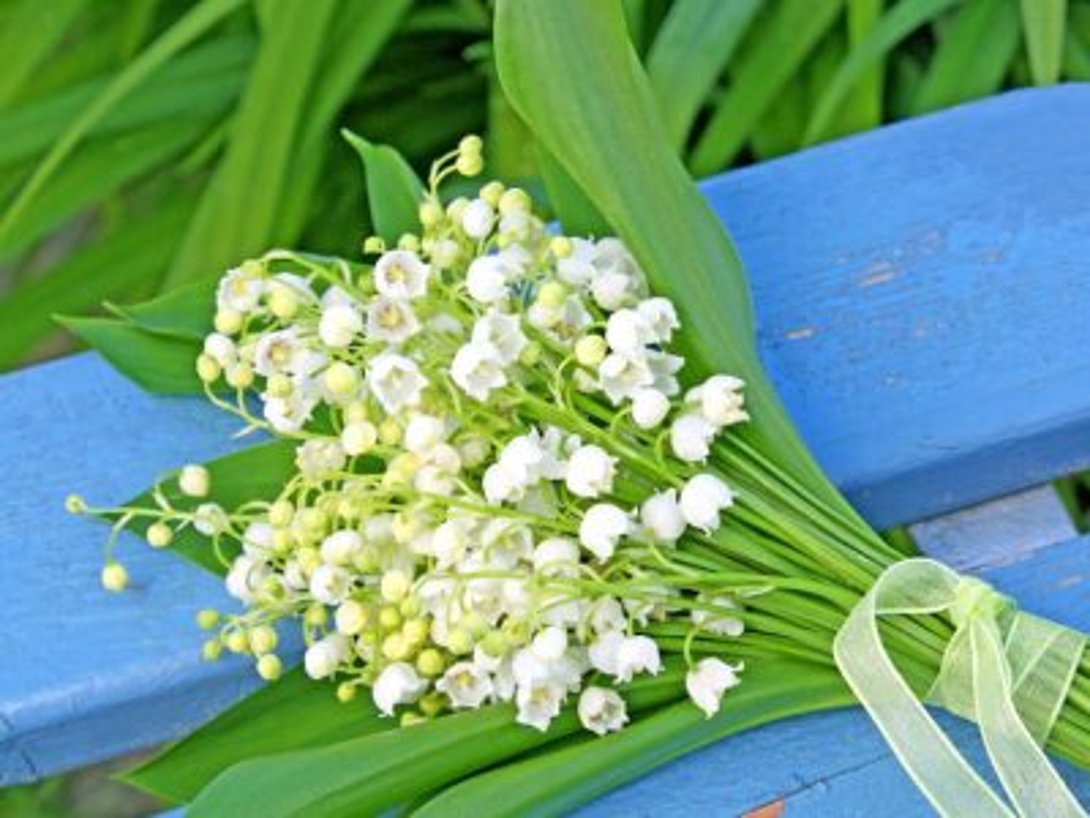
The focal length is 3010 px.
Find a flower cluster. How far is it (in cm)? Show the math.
Pixel: (467, 470)
Edge pixels: (216, 323), (739, 628)
Apparent size = √((739 − 216)² + (628 − 323)²) = 605 px
Physical size ≈ 8.6 cm
Distance = focal length × physical size / apparent size = 3010 × 8.6 / 605 = 42.8 cm
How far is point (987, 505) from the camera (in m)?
0.50
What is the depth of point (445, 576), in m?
0.42
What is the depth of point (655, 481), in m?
0.43
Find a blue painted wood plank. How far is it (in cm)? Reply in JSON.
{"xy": [993, 298], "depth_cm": 48.8}
